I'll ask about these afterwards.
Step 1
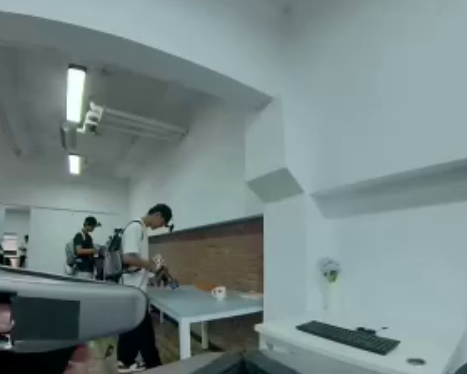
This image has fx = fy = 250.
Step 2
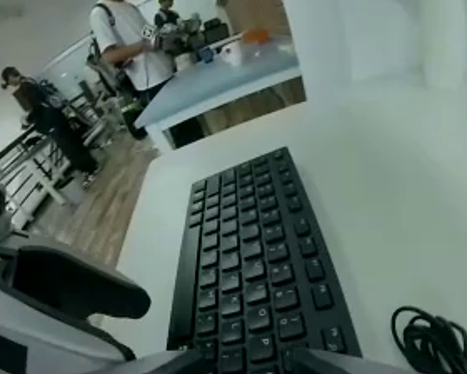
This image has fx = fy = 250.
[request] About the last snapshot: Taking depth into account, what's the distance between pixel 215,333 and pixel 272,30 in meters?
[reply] Looks like 1.85 metres.
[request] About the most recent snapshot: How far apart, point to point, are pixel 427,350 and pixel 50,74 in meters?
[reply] ~6.44 metres
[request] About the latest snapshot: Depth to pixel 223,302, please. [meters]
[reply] I'd estimate 0.16 metres.
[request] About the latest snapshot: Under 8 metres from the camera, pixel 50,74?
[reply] yes
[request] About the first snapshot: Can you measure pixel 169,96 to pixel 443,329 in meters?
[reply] 3.22 metres
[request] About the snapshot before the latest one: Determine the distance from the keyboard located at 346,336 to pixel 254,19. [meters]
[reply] My estimate is 1.85 metres.
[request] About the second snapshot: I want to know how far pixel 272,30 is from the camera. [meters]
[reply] I'd estimate 1.58 metres.
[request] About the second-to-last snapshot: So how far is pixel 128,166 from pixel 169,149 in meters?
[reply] approx 2.09 metres
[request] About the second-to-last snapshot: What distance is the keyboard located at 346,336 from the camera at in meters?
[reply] It's roughly 0.74 metres from the lens.
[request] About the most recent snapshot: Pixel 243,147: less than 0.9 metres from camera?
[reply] yes
